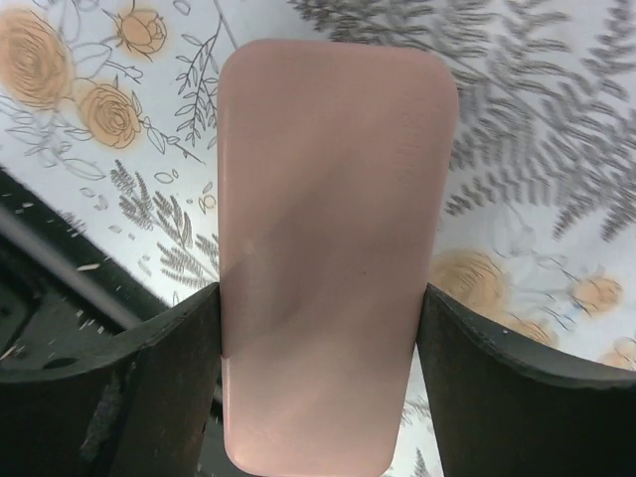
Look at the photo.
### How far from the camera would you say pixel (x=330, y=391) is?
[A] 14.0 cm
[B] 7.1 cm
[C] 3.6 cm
[A]

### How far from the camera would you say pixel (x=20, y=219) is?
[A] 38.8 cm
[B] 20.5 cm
[B]

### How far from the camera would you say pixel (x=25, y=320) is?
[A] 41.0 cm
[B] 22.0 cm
[B]

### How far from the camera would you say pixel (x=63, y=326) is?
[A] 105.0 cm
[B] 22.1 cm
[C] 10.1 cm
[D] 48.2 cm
[B]

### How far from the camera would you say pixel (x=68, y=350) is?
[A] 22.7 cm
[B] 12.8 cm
[A]

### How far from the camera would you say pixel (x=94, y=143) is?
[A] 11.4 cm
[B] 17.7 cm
[B]

